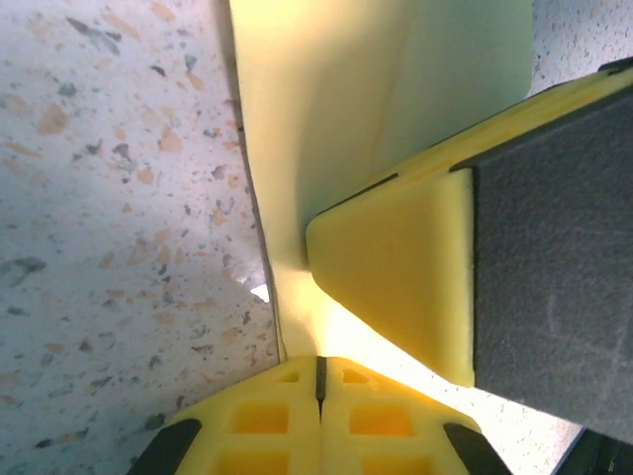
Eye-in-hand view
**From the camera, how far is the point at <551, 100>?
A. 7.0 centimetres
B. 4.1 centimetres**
A

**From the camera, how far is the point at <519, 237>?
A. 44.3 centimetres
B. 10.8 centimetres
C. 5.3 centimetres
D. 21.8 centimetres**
C

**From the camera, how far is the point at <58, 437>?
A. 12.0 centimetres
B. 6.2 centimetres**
B

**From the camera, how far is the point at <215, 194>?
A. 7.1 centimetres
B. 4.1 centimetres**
A

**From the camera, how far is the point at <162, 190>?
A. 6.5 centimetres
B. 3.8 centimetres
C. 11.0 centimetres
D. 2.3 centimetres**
A

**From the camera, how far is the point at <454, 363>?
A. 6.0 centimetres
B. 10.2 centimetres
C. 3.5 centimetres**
A

